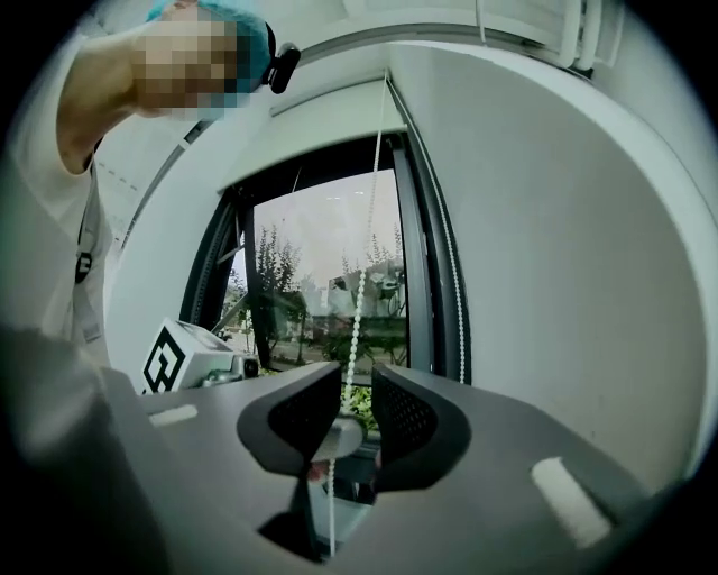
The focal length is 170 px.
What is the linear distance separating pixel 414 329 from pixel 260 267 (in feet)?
2.103

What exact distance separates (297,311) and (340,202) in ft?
1.393

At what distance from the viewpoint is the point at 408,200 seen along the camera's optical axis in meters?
0.331

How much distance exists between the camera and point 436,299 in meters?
0.249

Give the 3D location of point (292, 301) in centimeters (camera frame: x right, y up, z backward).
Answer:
(-25.9, -6.7, -61.6)

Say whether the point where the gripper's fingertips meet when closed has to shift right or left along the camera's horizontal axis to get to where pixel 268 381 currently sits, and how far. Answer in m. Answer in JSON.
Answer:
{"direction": "left", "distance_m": 0.035}

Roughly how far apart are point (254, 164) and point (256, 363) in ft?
2.320

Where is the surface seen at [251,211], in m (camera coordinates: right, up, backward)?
(-0.478, 0.317, -0.640)

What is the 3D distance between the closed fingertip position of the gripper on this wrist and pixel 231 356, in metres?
0.122

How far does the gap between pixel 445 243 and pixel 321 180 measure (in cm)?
51.9

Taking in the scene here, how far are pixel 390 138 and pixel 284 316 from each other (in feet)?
2.315

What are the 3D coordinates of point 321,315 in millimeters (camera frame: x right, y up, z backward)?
(-141, -112, -596)

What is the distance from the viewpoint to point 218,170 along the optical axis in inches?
19.93

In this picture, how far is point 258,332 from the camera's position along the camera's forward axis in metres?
0.662

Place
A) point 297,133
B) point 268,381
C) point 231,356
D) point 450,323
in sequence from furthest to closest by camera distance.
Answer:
point 297,133, point 450,323, point 231,356, point 268,381

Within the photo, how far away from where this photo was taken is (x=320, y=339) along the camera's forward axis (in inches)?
23.75

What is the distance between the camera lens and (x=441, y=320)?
227 mm

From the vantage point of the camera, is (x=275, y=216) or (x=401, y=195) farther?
(x=275, y=216)

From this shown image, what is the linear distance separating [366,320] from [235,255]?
590mm

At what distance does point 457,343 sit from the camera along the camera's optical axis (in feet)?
0.658

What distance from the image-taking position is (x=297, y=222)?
1.946 ft

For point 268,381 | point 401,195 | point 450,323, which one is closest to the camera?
point 268,381

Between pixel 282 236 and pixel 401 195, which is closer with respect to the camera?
pixel 401 195

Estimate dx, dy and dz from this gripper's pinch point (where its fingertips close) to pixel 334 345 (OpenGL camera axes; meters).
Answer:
(-0.086, -0.170, -0.485)

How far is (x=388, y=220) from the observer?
1.705 ft

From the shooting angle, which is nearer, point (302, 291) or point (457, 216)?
point (457, 216)

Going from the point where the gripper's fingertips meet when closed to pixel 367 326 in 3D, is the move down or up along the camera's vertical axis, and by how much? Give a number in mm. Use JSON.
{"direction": "down", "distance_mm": 88}
